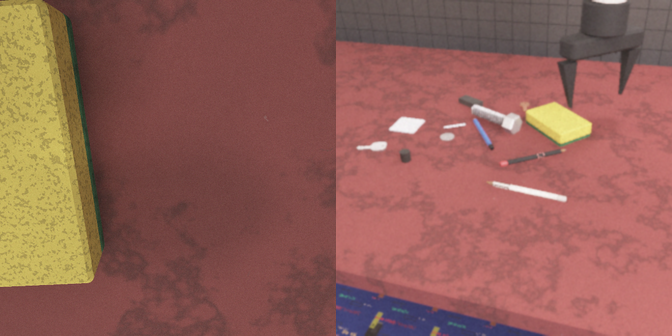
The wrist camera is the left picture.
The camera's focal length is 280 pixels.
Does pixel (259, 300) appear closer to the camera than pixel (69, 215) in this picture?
No
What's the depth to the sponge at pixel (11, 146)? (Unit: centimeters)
9.4 centimetres
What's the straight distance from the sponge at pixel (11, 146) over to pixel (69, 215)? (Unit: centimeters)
3.2 centimetres
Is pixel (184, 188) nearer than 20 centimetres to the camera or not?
Yes
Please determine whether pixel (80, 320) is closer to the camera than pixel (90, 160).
No
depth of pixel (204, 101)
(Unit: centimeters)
11.7 centimetres
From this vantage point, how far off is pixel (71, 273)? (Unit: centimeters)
11.2 centimetres
